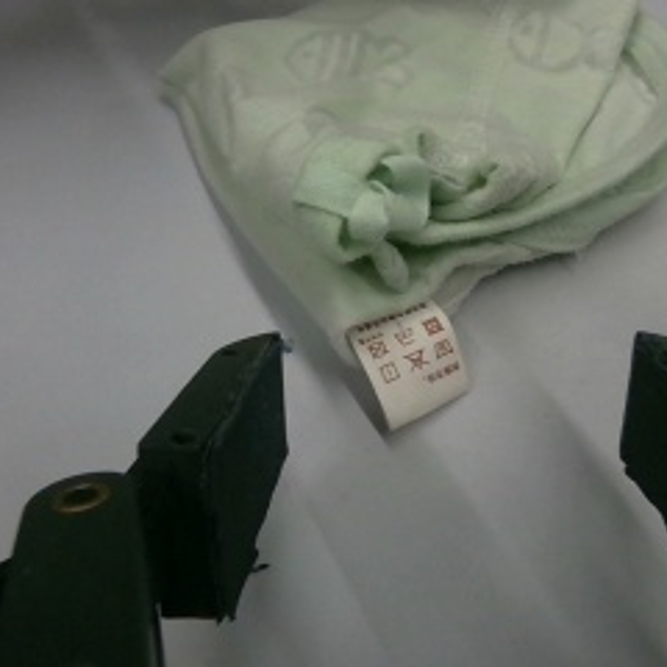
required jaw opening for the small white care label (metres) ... 0.020
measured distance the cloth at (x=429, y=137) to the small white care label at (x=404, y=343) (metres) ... 0.043
